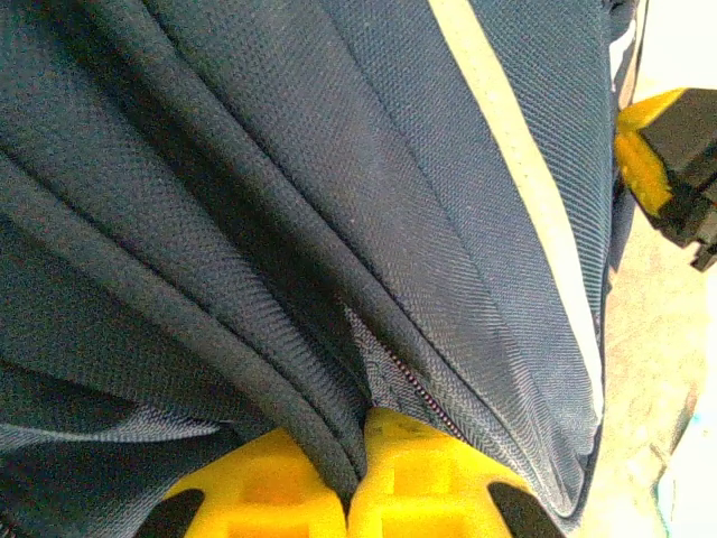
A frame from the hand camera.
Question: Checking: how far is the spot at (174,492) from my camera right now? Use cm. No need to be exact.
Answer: 6 centimetres

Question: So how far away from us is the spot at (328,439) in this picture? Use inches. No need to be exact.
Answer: 3 inches

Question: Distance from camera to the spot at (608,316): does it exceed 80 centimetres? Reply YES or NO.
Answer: NO

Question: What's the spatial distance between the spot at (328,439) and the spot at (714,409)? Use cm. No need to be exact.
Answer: 73 centimetres

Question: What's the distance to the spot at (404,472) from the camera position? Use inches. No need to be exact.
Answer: 3 inches

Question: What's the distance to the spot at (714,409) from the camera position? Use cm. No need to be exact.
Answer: 58 centimetres

